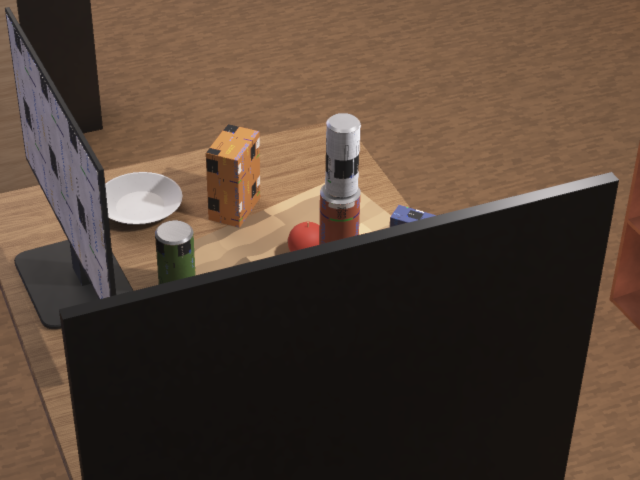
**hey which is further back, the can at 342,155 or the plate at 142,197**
plate

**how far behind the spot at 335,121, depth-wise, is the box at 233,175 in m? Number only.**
0.36

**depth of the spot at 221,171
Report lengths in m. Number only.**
2.59

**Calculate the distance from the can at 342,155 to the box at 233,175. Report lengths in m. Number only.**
0.40

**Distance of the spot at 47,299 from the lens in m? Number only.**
2.48

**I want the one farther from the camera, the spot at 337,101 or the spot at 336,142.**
spot at 337,101

